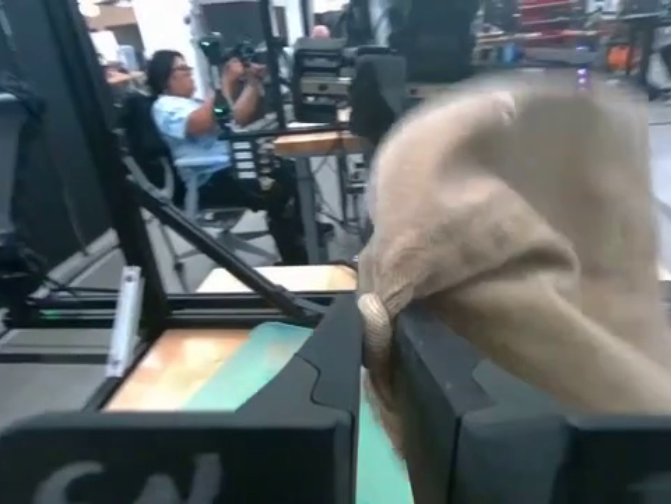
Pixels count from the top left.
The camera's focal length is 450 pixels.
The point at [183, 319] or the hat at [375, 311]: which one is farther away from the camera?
the point at [183, 319]

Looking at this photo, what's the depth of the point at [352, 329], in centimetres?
8.5 centimetres

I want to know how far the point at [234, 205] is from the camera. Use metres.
2.299 metres

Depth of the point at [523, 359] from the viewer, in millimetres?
117 millimetres

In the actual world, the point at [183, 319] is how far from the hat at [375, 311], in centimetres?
64.4 centimetres

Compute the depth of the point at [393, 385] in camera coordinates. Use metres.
0.099 metres

